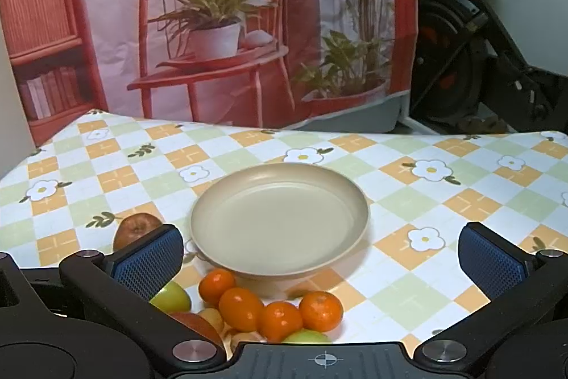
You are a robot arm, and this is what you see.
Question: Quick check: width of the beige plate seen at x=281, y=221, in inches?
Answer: Close to 7.7in.

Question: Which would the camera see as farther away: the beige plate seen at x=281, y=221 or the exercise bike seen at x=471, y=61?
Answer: That's the exercise bike.

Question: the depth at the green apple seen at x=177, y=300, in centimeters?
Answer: That's 32.6cm.

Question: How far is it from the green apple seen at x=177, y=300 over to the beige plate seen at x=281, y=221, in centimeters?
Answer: Close to 17.0cm.

